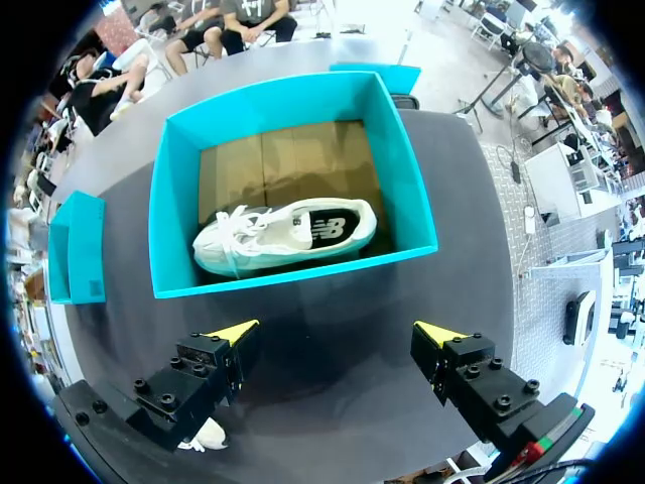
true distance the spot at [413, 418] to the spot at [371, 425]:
0.10 m.
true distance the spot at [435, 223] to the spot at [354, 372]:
0.32 m.
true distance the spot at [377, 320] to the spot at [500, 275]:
0.31 m.
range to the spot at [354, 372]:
0.34 m.
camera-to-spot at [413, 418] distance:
0.34 m.
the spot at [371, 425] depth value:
0.33 m.
